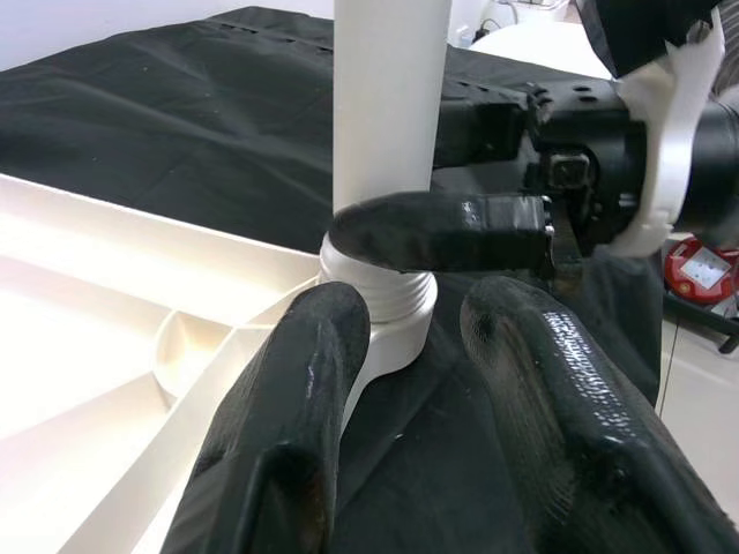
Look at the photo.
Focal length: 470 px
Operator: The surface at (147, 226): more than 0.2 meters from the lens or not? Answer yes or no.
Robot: yes
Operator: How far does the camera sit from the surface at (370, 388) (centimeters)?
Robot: 20.7 centimeters
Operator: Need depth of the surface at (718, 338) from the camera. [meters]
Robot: 1.089 meters
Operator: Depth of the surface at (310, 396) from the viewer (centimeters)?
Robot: 6.2 centimeters
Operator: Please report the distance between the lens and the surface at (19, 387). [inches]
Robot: 7.4 inches
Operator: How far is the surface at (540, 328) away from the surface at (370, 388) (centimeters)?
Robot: 14.5 centimeters
